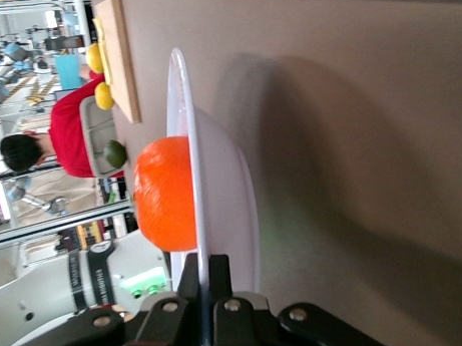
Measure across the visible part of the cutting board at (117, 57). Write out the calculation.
Physical size ≈ 23.9 cm
Opposite edges: (106, 0), (129, 119)
Size in pixels = √((129 − 106)² + (119 − 0)²) = 121 px
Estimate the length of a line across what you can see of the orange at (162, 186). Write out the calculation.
Physical size ≈ 5.7 cm
Opposite edges: (159, 139), (168, 250)
Size in pixels = √((168 − 159)² + (250 − 139)²) = 111 px
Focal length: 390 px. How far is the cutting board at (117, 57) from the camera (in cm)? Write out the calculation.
Depth = focal length × physical size / size in pixels = 390 × 23.9 / 121 = 77.0 cm
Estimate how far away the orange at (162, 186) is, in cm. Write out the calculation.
Depth = focal length × physical size / size in pixels = 390 × 5.7 / 111 = 20.0 cm
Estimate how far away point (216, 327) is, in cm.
10.5
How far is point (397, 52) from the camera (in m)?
0.141
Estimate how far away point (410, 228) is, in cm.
15.3
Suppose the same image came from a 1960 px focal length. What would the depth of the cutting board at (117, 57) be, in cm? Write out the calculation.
Depth = focal length × physical size / size in pixels = 1960 × 23.9 / 121 = 387.1 cm
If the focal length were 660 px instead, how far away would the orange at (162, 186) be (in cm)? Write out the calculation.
Depth = focal length × physical size / size in pixels = 660 × 5.7 / 111 = 33.9 cm
